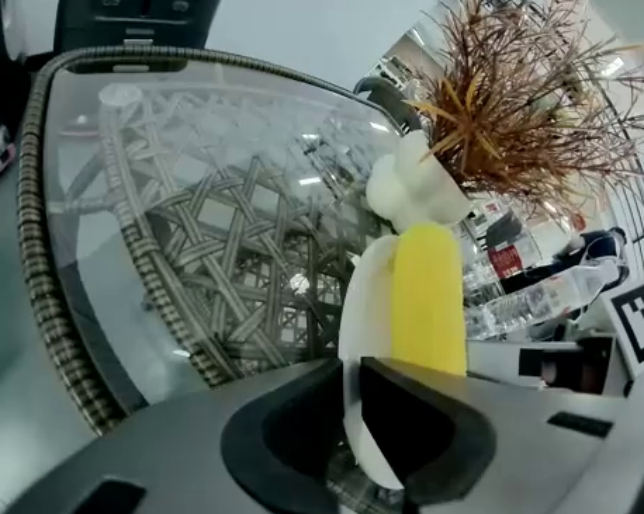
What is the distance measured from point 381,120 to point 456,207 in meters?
0.392

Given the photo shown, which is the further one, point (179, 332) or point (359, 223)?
point (359, 223)

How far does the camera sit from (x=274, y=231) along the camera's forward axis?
0.145 metres

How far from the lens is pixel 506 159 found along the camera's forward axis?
11.3 cm

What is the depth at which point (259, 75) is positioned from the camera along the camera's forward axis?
21.8 cm

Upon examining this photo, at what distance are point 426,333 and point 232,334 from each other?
109mm

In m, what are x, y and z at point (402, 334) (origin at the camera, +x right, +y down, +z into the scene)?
(0.048, 0.048, 0.119)

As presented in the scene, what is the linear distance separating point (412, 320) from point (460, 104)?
0.152m

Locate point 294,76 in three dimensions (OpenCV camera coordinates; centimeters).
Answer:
(-4.9, -27.3, 26.6)

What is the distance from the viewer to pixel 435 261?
0.124 metres

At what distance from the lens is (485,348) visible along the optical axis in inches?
4.85

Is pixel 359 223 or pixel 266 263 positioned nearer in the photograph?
pixel 266 263

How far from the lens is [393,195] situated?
184mm

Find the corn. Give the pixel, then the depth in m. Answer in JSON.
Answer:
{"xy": [428, 299], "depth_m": 0.118}

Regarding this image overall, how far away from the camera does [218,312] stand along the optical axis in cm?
10.3

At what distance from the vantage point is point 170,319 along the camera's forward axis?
0.087 m

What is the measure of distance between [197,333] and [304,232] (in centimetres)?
9.8

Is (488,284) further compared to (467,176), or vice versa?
(488,284)
